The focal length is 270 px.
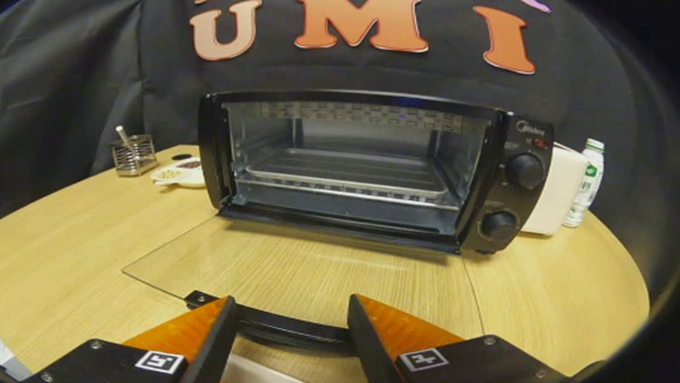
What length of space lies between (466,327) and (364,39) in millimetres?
765

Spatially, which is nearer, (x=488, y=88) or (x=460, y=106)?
(x=460, y=106)

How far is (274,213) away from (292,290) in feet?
0.397

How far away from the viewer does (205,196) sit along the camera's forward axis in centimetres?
44.6

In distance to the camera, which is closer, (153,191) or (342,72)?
(153,191)

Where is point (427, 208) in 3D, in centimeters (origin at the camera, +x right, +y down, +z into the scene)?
(10.4, 2.2, 31.0)

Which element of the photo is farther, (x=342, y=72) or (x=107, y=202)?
(x=342, y=72)

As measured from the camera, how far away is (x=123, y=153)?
546 mm

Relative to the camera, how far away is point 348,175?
0.363m

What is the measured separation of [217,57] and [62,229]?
2.620 feet

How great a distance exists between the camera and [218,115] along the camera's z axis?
0.929 feet

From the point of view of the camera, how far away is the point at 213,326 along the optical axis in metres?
0.101

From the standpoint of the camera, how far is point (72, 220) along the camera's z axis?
0.313m

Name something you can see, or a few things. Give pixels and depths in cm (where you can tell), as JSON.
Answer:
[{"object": "small bottle", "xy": [585, 183]}, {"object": "black toaster oven", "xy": [370, 162]}, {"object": "round wooden table", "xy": [67, 246], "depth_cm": 23.9}, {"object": "wire basket", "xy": [137, 160]}]

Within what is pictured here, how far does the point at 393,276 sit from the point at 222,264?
18.5cm

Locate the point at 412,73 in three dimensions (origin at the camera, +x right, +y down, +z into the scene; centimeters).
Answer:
(21.1, -36.6, 66.2)

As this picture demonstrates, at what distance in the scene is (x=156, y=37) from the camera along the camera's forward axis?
2.431 feet

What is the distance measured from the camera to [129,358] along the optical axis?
50mm
